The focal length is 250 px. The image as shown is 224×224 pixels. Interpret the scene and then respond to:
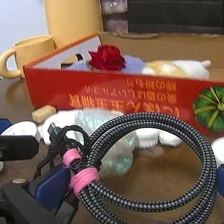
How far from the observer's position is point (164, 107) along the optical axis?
0.29m

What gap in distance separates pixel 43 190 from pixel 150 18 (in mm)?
604

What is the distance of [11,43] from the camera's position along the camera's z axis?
3.711 ft

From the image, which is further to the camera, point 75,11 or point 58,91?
point 75,11

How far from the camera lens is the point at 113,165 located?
23.7 centimetres

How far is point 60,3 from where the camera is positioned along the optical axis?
1.786 ft

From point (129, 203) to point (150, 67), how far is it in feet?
0.80

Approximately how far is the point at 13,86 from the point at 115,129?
1.430ft

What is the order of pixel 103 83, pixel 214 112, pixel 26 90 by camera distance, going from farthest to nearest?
pixel 26 90 > pixel 103 83 > pixel 214 112

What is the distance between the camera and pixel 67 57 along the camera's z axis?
464 mm

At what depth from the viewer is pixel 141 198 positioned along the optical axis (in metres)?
0.22

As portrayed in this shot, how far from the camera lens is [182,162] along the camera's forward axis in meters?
0.25

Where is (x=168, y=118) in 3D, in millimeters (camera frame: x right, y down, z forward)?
(36, 4, 160)

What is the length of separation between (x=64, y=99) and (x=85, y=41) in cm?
19.3

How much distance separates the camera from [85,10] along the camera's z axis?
22.06 inches

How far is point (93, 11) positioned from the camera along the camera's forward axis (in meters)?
0.57

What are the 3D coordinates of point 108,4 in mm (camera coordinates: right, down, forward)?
(-14, -292, 653)

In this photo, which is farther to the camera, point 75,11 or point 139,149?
point 75,11

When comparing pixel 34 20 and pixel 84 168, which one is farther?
pixel 34 20

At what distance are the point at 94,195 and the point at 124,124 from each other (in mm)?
52

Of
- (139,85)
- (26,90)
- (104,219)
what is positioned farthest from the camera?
(26,90)

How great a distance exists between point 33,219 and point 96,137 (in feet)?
0.30

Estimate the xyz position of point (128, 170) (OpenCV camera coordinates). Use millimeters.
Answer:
(15, 58, 251)
